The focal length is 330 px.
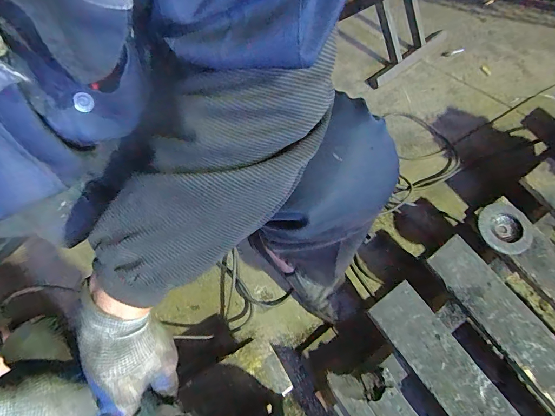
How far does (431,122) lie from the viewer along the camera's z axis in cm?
83.9

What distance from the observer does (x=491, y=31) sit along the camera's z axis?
103.4cm

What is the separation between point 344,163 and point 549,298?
566mm

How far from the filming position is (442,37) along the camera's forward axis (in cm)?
98.6

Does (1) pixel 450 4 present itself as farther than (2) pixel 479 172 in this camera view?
Yes

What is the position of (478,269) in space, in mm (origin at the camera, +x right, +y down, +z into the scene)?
(349, 108, 578)

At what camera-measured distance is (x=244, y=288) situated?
0.67m

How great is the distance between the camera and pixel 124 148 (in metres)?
0.33

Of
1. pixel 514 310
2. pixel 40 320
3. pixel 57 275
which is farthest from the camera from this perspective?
pixel 57 275

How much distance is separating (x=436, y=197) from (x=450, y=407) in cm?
42.2

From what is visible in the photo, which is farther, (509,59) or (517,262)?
(509,59)

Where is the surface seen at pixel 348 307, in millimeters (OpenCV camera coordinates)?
(133, 186, 622)

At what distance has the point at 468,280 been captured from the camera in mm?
573

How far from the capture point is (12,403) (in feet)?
0.86

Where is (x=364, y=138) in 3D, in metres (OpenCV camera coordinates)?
(0.067, -0.054, 0.256)

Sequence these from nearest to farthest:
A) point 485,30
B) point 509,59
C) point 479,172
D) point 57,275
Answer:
point 57,275, point 479,172, point 509,59, point 485,30

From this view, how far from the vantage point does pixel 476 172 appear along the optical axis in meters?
0.76

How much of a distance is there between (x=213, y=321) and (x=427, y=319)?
390mm

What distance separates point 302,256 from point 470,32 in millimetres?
920

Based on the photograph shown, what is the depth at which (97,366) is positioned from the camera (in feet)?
0.86

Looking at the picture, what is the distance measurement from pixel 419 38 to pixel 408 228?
536 mm

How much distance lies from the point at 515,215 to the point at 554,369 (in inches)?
10.08
